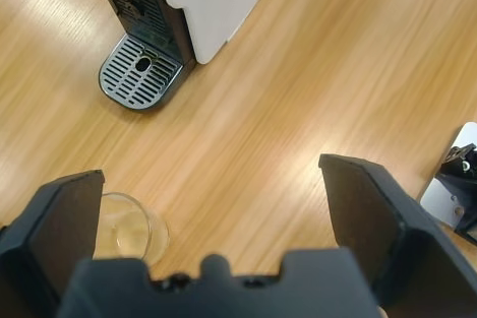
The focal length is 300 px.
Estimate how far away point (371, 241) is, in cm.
8.9
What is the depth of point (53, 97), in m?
0.374
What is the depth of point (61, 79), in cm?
37.8
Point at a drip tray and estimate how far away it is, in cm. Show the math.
Pixel: (136, 75)
Endpoints: (120, 102), (153, 47)
Size in the image = sqrt((153 - 120)^2 + (102 - 47)^2) = 64 px
True size: about 7.3 cm
Depth = focal length * true size / size in the image = 300 * 7.3 / 64 = 34.2 cm
